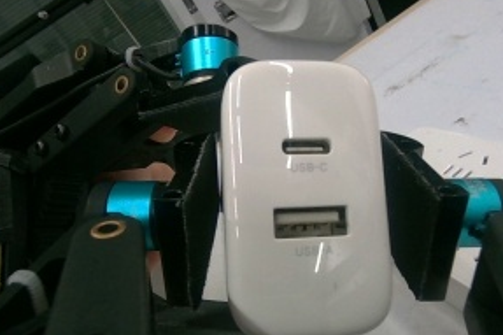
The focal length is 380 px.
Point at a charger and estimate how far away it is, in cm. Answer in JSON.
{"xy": [309, 265], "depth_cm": 6.8}
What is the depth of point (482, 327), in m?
0.06
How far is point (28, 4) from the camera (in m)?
1.65
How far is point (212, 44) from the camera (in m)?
0.10
